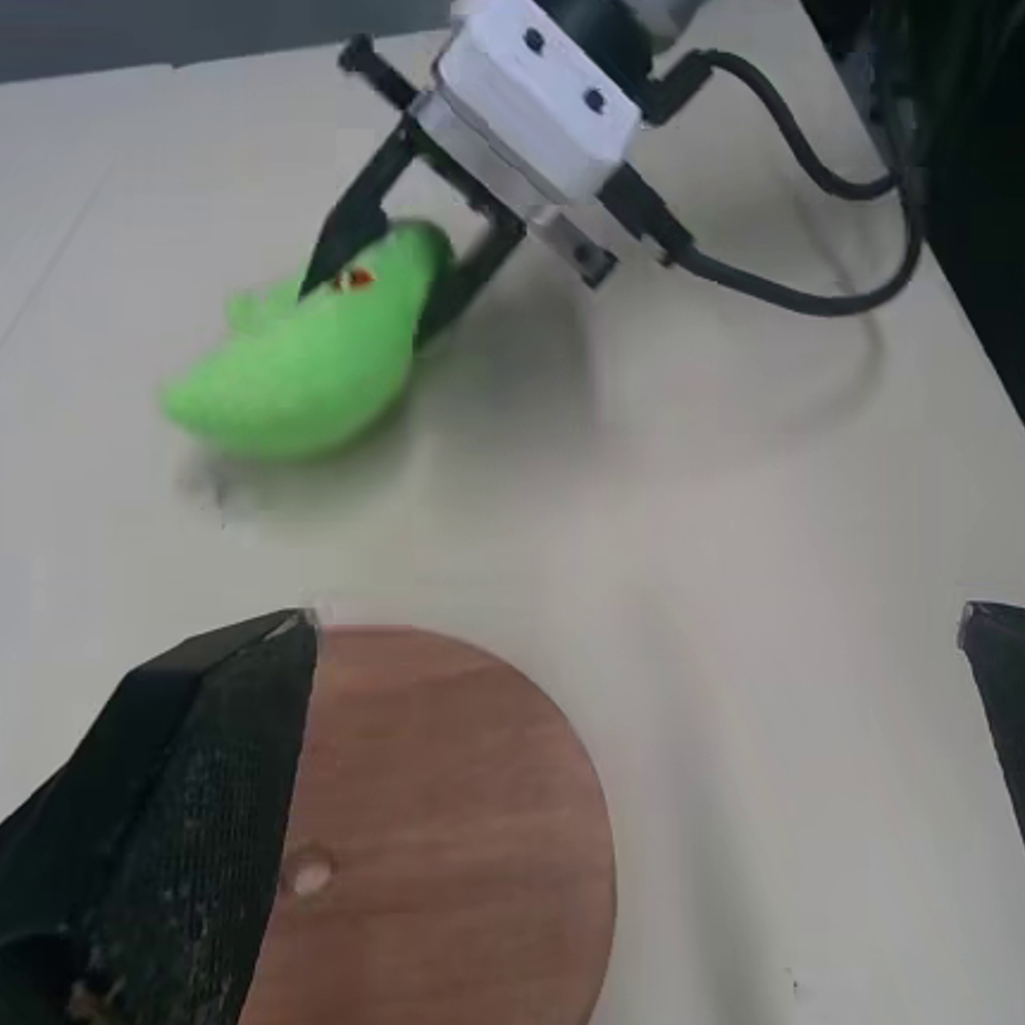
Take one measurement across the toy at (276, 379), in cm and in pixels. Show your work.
Physical size ≈ 7.9 cm
Edges: (179, 425), (420, 311)
Size in pixels = sqrt((420 - 179)^2 + (425 - 311)^2) = 267 px
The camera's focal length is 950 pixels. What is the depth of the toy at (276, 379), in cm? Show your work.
Depth = focal length * physical size / size in pixels = 950 * 7.9 / 267 = 28.1 cm
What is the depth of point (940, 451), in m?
0.290
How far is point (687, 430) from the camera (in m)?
0.307
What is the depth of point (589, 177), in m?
0.232
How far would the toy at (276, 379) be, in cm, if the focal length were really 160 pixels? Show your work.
Depth = focal length * physical size / size in pixels = 160 * 7.9 / 267 = 4.7 cm
